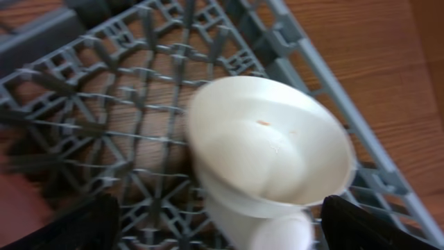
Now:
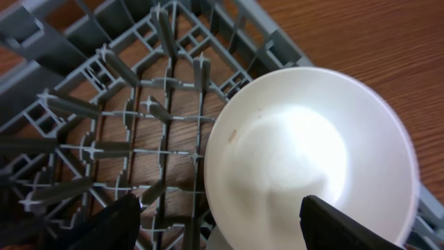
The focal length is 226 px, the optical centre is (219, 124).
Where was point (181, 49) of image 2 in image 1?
[195, 23]
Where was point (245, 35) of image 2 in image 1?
[256, 16]
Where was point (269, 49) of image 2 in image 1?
[277, 29]
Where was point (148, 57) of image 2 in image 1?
[167, 25]
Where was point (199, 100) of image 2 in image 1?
[207, 70]
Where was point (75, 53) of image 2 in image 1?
[101, 9]
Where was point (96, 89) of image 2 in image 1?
[115, 47]
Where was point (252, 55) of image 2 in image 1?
[259, 34]
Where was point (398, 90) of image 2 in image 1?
[369, 86]
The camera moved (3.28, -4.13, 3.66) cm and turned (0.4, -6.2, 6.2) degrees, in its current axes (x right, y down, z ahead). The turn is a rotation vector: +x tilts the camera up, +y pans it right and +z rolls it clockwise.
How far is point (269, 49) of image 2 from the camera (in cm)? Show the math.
Match in image 1: (277, 29)
Lens distortion: small
Without the rotation = (277, 29) rotated by (-0.4, 6.2, -6.2) degrees = (293, 21)
Shift in y = 21 - 49 = -28 px
Pixels from centre = 21 - 124 = -103 px
Depth = (focal length * move down - pixels from centre * move ahead) / shift = (226 * (-4.13) - (-103) * 3.66) / (-28) = (-933.38 - (-376.98)) / (-28) = -556.4 / (-28) = 19.9 cm
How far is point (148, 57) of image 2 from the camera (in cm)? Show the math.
Match in image 1: (167, 25)
Lens distortion: small
Without the rotation = (167, 25) rotated by (-0.4, 6.2, -6.2) degrees = (182, 34)
Shift in x = 182 - 148 = 34 px
Pixels from centre = 182 - 219 = -37 px
Depth = (focal length * move right - pixels from centre * move ahead) / shift = (226 * 3.28 - (-37) * 3.66) / 34 = (741.28 - (-135.42)) / 34 = 876.7 / 34 = 25.8 cm
